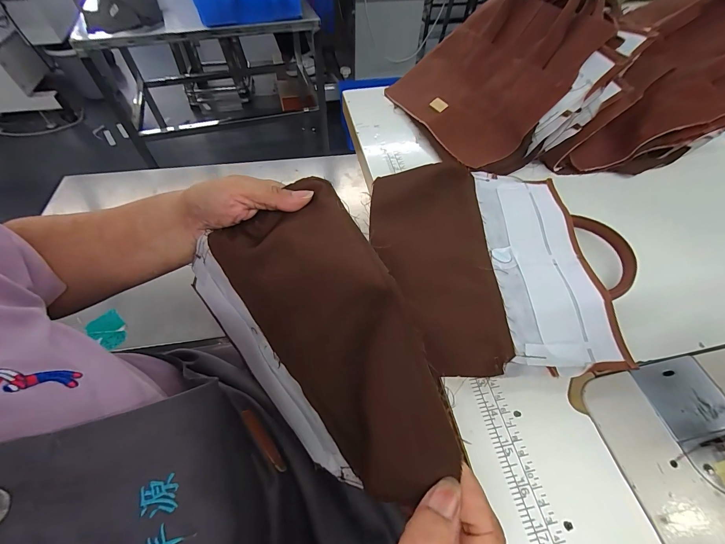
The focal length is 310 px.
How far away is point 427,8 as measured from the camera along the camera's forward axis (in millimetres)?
2116

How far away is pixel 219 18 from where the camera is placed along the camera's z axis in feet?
4.15

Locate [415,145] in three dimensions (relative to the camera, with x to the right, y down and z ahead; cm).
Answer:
(7.7, -18.5, 45.6)

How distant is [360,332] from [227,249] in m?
0.13

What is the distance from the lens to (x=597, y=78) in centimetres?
35.8

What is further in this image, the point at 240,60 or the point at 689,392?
the point at 240,60

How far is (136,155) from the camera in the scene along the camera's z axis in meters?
1.74

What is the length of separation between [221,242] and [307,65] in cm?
198.0

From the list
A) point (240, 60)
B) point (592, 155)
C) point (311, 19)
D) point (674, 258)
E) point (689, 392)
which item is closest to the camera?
point (689, 392)

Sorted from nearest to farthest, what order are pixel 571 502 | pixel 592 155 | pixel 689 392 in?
pixel 571 502 → pixel 689 392 → pixel 592 155

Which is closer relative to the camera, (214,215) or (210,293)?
(214,215)

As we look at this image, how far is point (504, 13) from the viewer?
450mm

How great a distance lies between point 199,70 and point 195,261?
7.530ft

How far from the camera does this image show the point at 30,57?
1736mm

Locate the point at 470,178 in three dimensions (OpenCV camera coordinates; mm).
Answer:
(129, -112, 376)

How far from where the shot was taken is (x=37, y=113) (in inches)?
64.93

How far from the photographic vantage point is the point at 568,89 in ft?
1.23

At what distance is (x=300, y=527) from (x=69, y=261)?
319 mm

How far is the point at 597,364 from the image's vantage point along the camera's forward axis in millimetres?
258

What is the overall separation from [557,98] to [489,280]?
25.8 centimetres

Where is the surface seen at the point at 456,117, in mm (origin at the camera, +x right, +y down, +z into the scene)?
(134, -221, 447)

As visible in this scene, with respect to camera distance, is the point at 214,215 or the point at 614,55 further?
the point at 614,55

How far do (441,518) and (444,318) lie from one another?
150 mm
